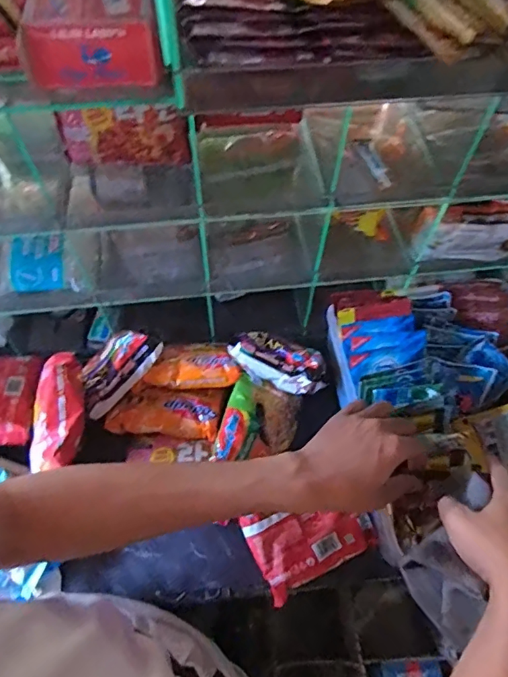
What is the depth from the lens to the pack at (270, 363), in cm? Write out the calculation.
Edge pixels: (227, 347), (325, 381)
Real span across the view ≈ 12.7 cm
Span in pixels = √((325 - 227)² + (381 - 347)²) = 104 px
Focal length ≈ 480 px
Depth = focal length × real span / span in pixels = 480 × 12.7 / 104 = 58.6 cm
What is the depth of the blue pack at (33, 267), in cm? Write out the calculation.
Edge pixels: (36, 235), (36, 292)
Real span across the view ≈ 6.9 cm
Span in pixels = 292 - 235 = 57 px
Depth = focal length × real span / span in pixels = 480 × 6.9 / 57 = 58.1 cm
